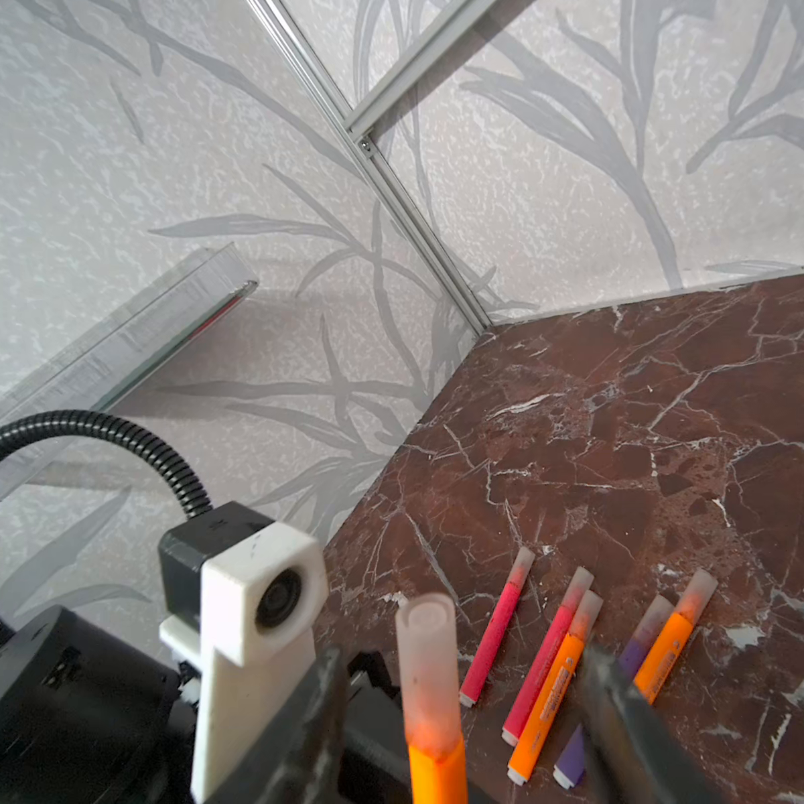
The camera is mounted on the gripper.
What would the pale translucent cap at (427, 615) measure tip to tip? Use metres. Around 0.04 m
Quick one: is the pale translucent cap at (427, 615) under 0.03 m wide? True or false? True
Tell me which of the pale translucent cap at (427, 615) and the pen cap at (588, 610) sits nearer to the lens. The pale translucent cap
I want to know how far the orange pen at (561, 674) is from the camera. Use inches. Around 13 in
